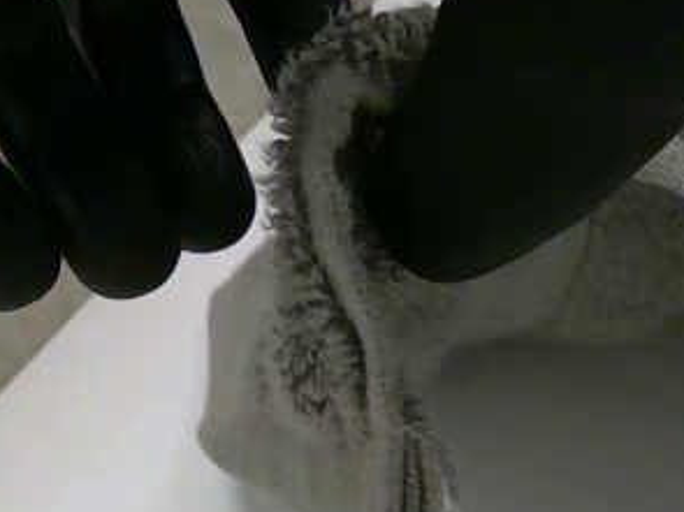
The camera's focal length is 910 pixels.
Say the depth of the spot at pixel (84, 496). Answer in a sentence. It's roughly 16.2 inches from the lens.
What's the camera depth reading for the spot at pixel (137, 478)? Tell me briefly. Roughly 15.5 inches.
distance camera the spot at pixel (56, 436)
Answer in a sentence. It's 18.7 inches away.
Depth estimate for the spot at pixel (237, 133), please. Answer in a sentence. The spot at pixel (237, 133) sits about 25.6 inches away.
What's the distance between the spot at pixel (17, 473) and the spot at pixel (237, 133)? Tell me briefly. Roughly 11.4 inches in a straight line.
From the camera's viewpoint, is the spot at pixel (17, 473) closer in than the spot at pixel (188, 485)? no
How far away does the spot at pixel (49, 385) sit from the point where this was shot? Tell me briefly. Roughly 21.1 inches from the viewpoint.
